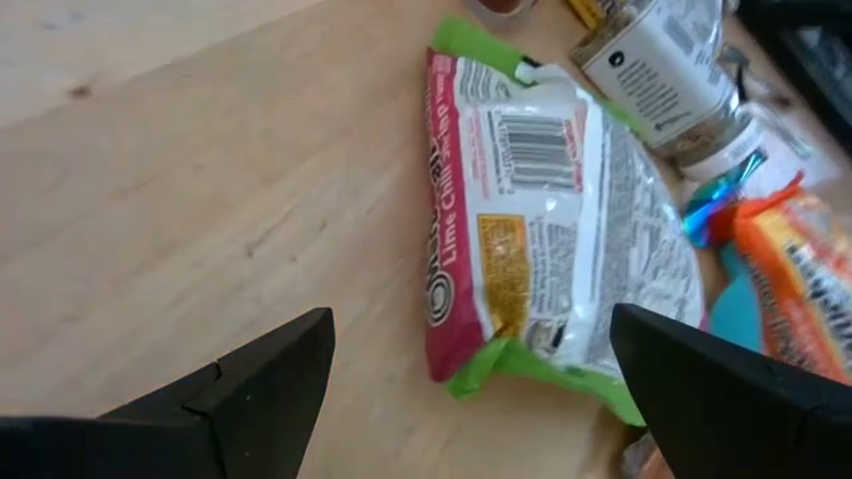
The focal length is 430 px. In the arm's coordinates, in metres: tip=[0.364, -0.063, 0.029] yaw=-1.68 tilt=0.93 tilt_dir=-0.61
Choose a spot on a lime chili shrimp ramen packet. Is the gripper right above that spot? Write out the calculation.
Lime chili shrimp ramen packet: pixel (557, 244)
Where the gripper would land: (449, 325)
Error right in the picture ≈ 0.026 m
Error up in the picture ≈ 0.025 m
Picture right, in the arm's axes = (cos(yaw), sin(yaw)) = (cos(-1.68), sin(-1.68)) = (-0.109, -0.994)
Picture up, in the arm's axes = (-sin(yaw), cos(yaw)) = (0.994, -0.109)
Move = error right * picture right + error up * picture up = 0.026 * (-0.109, -0.994) + 0.025 * (0.994, -0.109) = (0.022, -0.029) m
New position = tip + move = (0.364, -0.063) + (0.022, -0.029) = (0.386, -0.092) m
Length of the move = sqrt(0.022^2 + (-0.029)^2) = 0.036 m
Lined up (within 0.02 m)? 0.036 >= 0.02, so no
